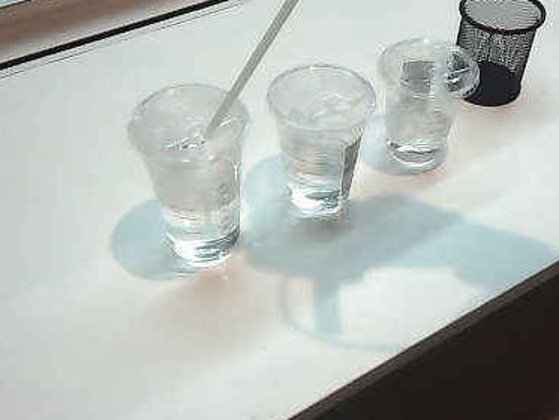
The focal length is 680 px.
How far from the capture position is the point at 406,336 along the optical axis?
0.573 meters

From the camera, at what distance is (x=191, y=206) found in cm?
55.9

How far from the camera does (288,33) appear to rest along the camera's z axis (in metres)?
0.884

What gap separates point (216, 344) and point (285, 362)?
0.198ft

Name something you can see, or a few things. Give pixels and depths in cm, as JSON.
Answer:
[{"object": "large cup", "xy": [192, 167], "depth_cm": 52.2}]

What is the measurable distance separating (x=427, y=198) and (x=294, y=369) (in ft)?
0.773

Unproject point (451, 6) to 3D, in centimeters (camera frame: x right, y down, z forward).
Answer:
(23.5, -27.7, 92.6)

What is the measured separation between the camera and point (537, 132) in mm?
748

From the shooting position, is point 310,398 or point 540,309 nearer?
point 310,398

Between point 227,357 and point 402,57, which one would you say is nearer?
point 227,357

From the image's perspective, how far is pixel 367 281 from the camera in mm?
613

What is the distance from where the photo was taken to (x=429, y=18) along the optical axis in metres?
0.908

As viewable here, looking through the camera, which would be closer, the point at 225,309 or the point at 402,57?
the point at 225,309

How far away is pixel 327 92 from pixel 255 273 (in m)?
0.176

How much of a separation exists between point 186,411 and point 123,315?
109 millimetres

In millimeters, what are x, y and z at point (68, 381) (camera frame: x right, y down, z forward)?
(-169, 137, 549)

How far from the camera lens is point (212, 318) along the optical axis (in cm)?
58.7

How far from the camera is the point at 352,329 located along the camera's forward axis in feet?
1.898
